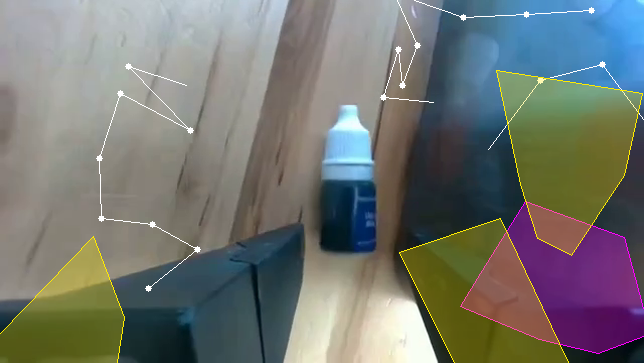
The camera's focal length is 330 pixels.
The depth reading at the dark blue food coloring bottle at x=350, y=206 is 10.6cm.
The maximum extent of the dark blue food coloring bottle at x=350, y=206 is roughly 5.0cm.
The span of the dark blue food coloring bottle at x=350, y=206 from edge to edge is 1.8cm.
